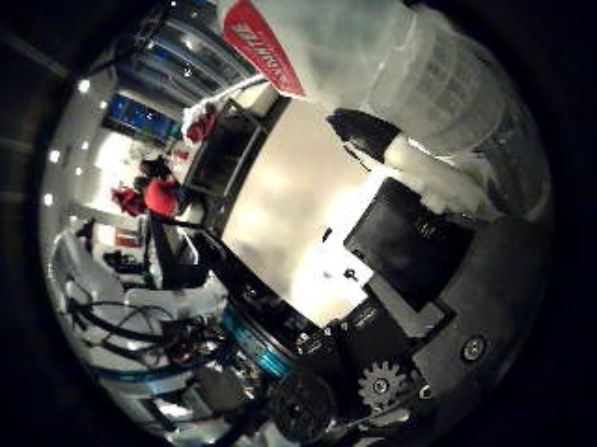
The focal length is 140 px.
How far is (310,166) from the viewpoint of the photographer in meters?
0.419

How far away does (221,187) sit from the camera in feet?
5.732

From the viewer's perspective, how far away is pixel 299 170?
1.428ft

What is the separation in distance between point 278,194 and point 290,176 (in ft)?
0.233

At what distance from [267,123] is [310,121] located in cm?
148.0

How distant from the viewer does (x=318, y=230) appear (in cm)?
37.3

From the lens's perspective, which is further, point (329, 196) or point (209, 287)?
point (209, 287)

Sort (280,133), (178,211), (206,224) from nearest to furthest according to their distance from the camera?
(280,133)
(178,211)
(206,224)

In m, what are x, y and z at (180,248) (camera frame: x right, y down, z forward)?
(-0.880, 0.213, 0.857)

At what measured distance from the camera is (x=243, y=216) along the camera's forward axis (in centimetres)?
51.4

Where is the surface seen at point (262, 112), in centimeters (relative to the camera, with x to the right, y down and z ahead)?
(-44.0, -134.6, 146.7)

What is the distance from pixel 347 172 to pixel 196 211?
2042 mm

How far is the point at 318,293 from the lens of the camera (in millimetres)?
341

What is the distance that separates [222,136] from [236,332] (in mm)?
2752

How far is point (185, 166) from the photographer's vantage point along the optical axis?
3.520ft

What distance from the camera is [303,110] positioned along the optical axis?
1.574 ft

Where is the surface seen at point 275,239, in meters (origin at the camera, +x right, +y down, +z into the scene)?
(-0.068, 0.059, 0.431)

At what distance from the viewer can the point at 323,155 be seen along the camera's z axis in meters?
0.404

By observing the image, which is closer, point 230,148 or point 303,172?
point 303,172

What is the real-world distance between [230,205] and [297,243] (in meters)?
1.425

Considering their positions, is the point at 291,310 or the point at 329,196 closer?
the point at 329,196

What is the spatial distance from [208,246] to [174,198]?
110.4 centimetres

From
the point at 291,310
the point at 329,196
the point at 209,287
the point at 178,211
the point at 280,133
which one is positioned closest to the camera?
the point at 329,196
